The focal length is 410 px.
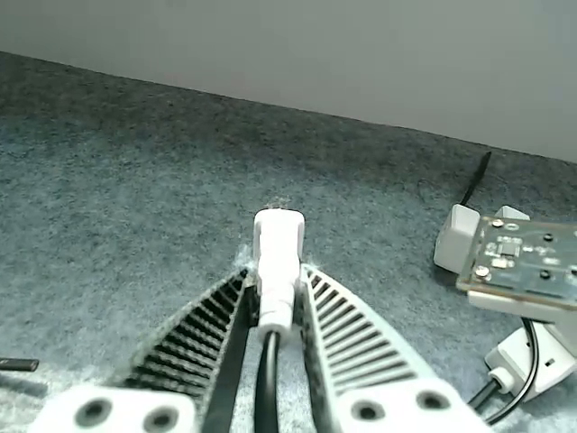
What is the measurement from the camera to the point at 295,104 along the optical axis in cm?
37.7

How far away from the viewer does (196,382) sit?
8.4 centimetres

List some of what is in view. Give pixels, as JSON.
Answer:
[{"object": "white plug", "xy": [277, 236]}]

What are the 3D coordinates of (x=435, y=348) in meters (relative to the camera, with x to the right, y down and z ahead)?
(0.080, 0.072, 0.222)

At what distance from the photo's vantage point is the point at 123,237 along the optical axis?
0.23 metres

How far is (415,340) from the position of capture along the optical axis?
222mm

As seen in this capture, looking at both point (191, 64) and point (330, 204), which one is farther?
point (191, 64)

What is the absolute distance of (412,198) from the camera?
1.045 ft

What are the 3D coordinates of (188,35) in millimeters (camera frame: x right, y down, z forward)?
(-81, -148, 335)

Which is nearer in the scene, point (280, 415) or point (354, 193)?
point (280, 415)

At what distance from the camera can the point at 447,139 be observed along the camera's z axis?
15.70 inches

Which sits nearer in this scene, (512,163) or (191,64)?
(191,64)

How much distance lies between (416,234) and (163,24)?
0.26 meters

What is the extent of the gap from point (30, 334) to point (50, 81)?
23.1cm

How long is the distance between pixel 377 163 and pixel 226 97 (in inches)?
5.81

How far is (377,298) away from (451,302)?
4.8cm

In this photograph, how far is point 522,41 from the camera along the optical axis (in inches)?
13.56

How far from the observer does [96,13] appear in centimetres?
32.2
